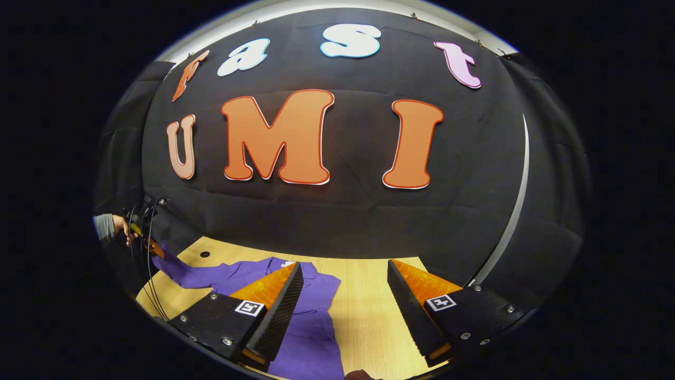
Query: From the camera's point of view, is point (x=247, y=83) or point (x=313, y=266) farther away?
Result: point (x=313, y=266)
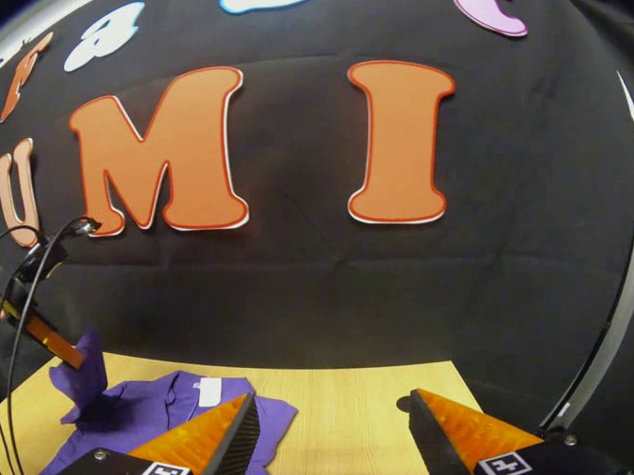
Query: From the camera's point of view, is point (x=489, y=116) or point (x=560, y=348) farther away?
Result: point (x=560, y=348)
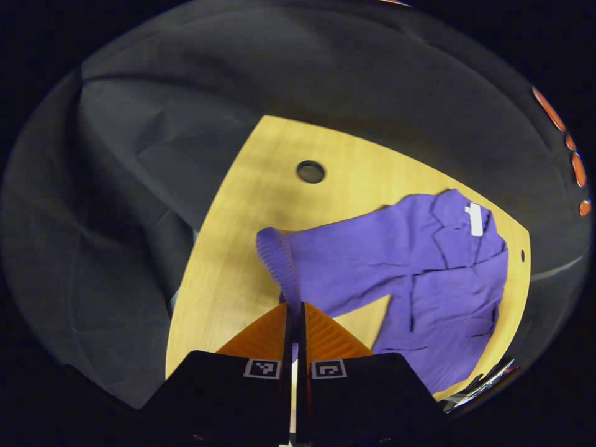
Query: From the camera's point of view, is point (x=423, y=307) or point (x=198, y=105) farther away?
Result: point (x=198, y=105)
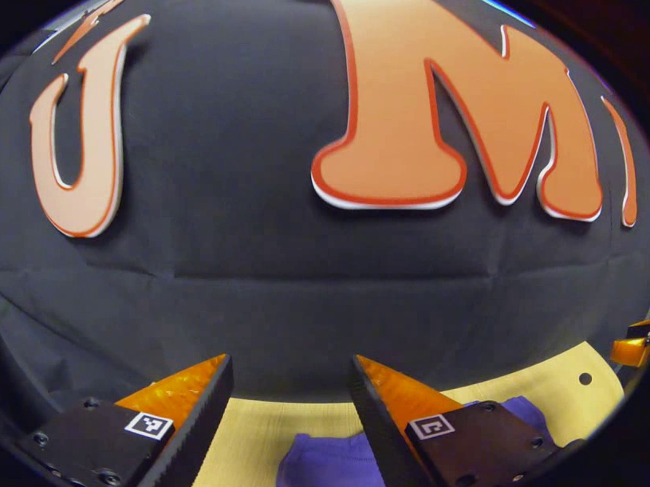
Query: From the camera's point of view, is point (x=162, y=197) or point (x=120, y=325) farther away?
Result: point (x=120, y=325)
